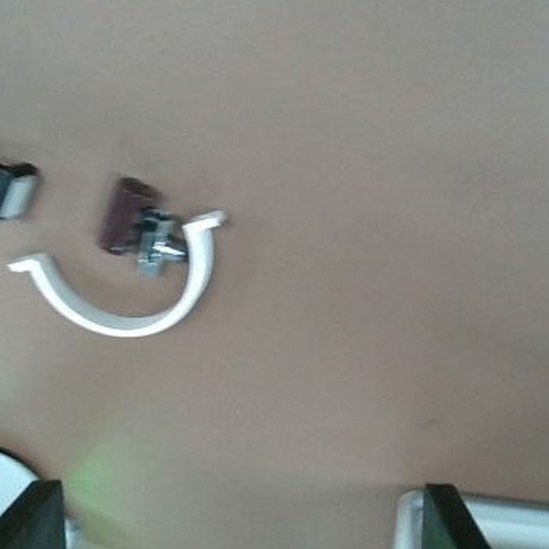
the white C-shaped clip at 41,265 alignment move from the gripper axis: left 203 millimetres, up 48 millimetres
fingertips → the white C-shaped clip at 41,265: 433 millimetres
